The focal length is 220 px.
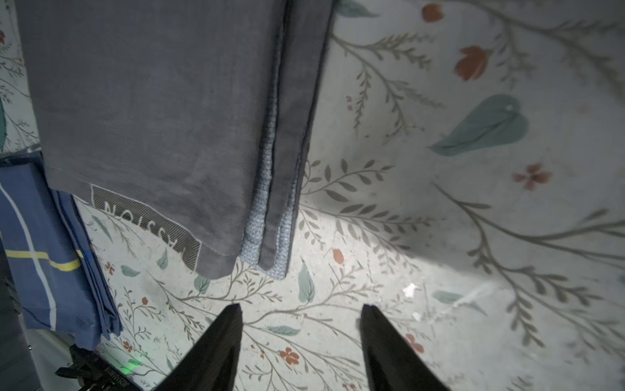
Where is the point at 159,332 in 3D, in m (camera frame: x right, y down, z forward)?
(-0.152, 0.136, 0.229)

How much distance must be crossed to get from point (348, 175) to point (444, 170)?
4.5 cm

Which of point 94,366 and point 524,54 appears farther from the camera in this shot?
point 94,366

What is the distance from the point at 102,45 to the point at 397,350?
7.98 inches

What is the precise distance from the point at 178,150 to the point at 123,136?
4.5 centimetres

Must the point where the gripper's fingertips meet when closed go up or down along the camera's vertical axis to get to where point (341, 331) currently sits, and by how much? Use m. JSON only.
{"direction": "down", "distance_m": 0.034}

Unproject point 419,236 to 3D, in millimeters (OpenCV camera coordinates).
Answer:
(58, 21, 112)

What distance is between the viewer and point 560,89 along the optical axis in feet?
0.27

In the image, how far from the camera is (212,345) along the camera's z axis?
0.07m

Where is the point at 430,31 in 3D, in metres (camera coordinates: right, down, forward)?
(0.052, -0.062, 0.090)

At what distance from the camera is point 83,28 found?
130 mm

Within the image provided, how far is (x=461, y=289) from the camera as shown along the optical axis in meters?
0.11

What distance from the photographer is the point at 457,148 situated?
0.10 meters

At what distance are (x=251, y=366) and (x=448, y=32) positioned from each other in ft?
0.80

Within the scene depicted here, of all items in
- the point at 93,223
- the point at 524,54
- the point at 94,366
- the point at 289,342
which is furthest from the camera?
the point at 94,366

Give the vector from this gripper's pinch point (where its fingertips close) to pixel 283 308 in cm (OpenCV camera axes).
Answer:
(-1.6, 2.6, 6.2)

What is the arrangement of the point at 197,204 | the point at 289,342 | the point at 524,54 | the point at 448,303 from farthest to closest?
the point at 289,342, the point at 197,204, the point at 448,303, the point at 524,54

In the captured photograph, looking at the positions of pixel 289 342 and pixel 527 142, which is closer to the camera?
pixel 527 142

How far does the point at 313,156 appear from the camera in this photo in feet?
0.40

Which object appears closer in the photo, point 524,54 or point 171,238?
point 524,54

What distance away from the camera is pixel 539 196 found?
91mm

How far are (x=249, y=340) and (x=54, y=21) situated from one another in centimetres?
24.5

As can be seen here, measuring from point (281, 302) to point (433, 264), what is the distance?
0.332ft

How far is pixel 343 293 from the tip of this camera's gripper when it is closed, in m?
0.05

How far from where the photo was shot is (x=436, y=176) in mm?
102

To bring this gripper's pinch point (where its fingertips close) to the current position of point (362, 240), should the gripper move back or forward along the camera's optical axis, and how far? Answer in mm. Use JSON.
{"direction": "forward", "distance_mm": 28}

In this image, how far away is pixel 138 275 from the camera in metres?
0.22
